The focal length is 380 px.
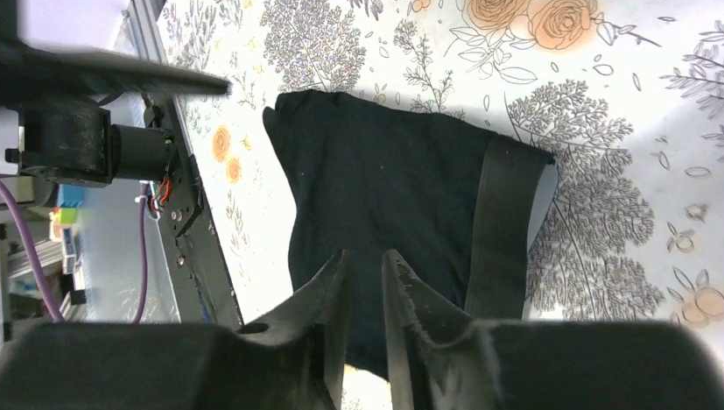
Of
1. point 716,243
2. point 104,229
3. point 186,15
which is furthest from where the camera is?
point 104,229

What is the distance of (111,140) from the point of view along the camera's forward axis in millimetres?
411

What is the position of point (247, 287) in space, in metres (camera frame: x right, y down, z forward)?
(-0.111, 0.080, 0.367)

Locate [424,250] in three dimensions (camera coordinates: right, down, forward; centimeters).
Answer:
(3.7, 2.7, 22.5)

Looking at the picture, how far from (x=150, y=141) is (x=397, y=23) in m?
0.329

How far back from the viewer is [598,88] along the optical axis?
0.174 m

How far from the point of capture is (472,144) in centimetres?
20.0

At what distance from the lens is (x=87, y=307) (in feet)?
2.401

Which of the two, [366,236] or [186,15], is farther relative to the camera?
[186,15]

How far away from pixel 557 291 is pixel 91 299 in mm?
819

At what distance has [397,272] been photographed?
0.367 ft

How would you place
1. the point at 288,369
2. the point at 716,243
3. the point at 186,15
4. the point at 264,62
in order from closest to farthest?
the point at 288,369 < the point at 716,243 < the point at 264,62 < the point at 186,15

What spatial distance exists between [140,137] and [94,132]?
50 mm

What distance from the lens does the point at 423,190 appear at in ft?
0.739

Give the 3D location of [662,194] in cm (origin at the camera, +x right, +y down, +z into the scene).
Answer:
(12.8, -0.4, 15.8)

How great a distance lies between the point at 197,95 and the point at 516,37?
162 millimetres

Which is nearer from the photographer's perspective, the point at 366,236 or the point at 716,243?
the point at 716,243

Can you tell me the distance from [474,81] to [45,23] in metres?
0.687

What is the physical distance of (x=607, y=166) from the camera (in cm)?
17.2

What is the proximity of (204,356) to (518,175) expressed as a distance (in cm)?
17.1

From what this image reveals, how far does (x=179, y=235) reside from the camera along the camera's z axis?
1.489 feet

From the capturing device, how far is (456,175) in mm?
207

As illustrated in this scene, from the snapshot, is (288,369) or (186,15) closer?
(288,369)
